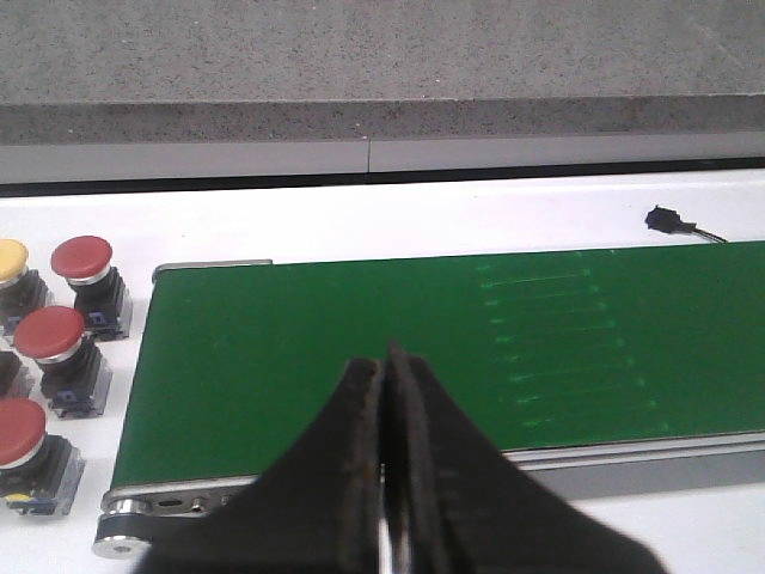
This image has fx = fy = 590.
Input: Is a 16 inches forward movement of the gripper going to undershoot the yellow button at column 14, row 254 with the fingertips?
Output: No.
Input: What's the sideways direction that gets the gripper in line with the yellow button at column 14, row 254?
Output: Left.
Input: Which sideways direction should the gripper take to stay clear of the red button at column 80, row 257?
Output: Right.
